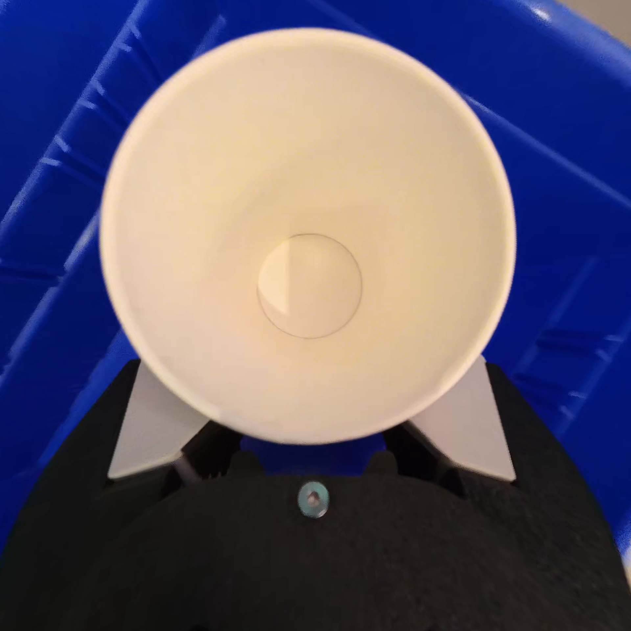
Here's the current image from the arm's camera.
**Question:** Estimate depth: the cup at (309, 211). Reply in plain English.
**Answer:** The distance between the lens and the cup at (309, 211) is 11 cm.

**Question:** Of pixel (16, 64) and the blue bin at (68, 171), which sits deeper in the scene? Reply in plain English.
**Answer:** Seen from the camera, of pixel (16, 64) and the blue bin at (68, 171) the further one is the blue bin at (68, 171).

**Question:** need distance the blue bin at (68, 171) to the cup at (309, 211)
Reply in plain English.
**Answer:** From the blue bin at (68, 171) to the cup at (309, 211) it is 9 cm.

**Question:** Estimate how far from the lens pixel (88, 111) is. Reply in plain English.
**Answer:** The camera depth at pixel (88, 111) is 9 cm.

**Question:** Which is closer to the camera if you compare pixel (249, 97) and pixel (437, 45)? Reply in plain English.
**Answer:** Of the two, pixel (249, 97) and pixel (437, 45), the one nearest the camera is pixel (249, 97).

